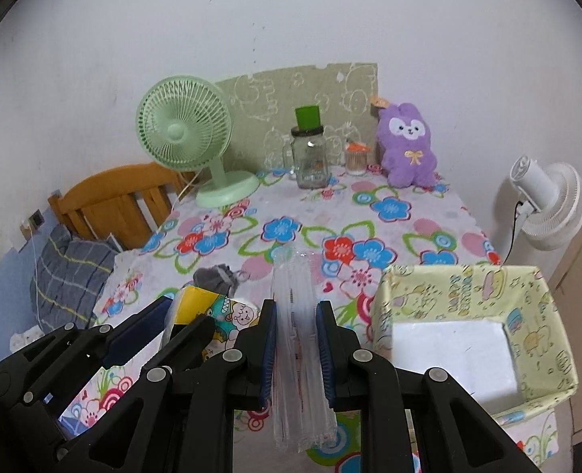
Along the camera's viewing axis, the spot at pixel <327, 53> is 0.480 m out.
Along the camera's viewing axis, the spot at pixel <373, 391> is 0.059 m out.
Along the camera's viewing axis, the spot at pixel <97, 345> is 0.086 m out.
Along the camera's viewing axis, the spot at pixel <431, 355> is 0.219 m out.
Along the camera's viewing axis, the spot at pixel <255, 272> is 0.383 m out.
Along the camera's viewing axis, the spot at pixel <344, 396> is 0.063 m out.
